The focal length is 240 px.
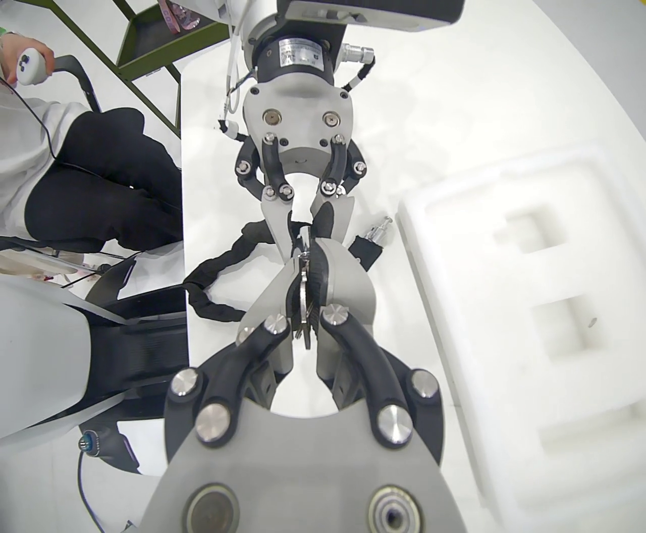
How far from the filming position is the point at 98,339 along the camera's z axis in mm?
587

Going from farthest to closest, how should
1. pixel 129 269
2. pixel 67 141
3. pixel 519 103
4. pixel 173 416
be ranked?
pixel 129 269
pixel 67 141
pixel 519 103
pixel 173 416

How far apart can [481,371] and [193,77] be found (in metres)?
0.62

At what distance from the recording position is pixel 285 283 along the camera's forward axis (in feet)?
0.35

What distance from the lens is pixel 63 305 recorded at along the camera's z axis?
35.2cm

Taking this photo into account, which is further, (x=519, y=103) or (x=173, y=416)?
(x=519, y=103)

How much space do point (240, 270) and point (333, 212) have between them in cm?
21.7

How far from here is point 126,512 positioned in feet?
2.73

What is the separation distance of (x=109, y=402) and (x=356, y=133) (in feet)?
2.41

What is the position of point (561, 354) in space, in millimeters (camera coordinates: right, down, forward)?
(213, 82, 185)

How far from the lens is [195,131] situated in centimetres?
40.2

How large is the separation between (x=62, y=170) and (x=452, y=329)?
31.85 inches

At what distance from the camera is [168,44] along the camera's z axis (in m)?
0.69

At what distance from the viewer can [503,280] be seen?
0.21m

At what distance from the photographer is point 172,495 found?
0.04 meters

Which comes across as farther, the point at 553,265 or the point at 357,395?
the point at 553,265

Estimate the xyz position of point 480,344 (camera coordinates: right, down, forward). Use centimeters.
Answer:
(14.8, 7.6, 20.3)

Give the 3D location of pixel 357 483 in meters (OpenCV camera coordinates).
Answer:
(0.010, 0.047, 0.048)

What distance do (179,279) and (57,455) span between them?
1.21 meters

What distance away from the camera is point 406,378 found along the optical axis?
0.07 meters

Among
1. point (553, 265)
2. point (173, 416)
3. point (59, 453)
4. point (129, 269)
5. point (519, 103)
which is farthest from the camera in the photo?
point (59, 453)

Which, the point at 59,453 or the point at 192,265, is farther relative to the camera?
the point at 59,453

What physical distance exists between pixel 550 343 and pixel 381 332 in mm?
148
